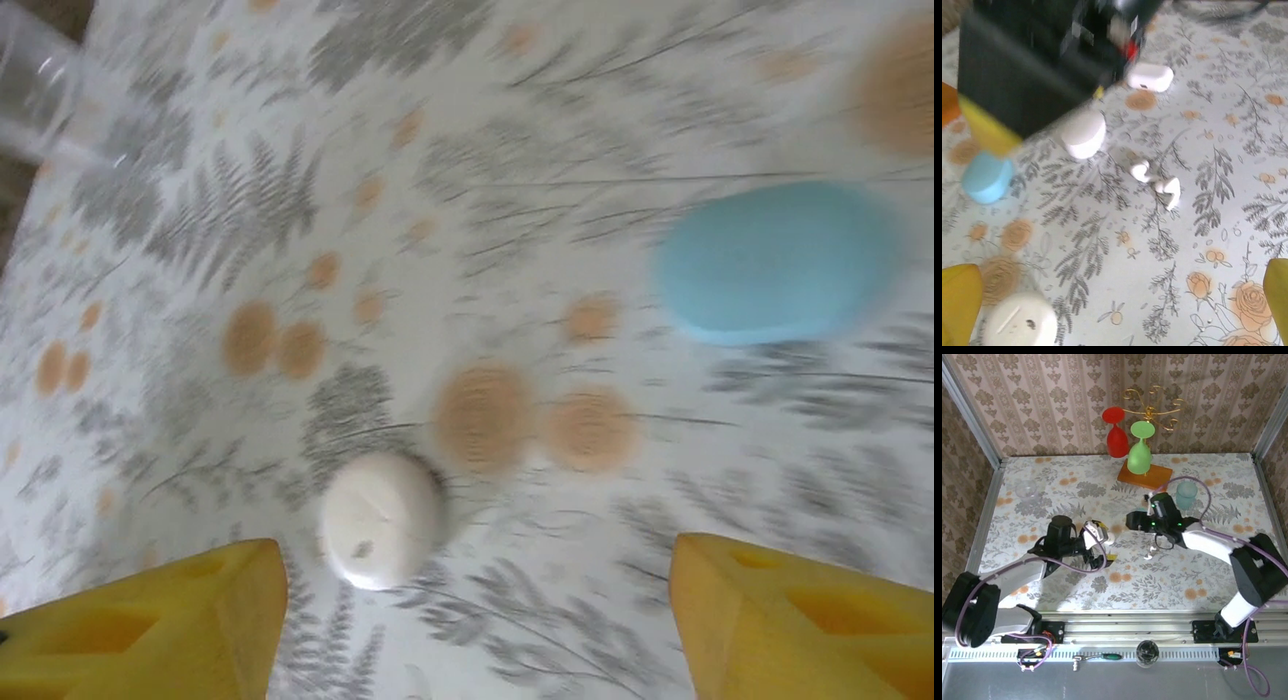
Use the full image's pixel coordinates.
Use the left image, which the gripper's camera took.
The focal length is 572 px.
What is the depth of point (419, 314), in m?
0.239
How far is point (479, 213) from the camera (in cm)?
23.4
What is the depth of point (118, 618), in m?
0.071
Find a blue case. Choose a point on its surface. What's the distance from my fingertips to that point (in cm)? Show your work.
Where the fingertips would meet: at (478, 567), depth ≈ 9.3 cm
Blue case: at (776, 263), depth ≈ 14.7 cm
Ahead = object depth - fingertip depth = 14.7 - 9.3 = 5.4 cm
Right of the fingertips ≈ 7.8 cm
Down from the fingertips ≈ -5.8 cm
Distance = √(ahead² + right² + down²) = √(5.4² + 7.8² + (-5.8)²) = 11.1 cm
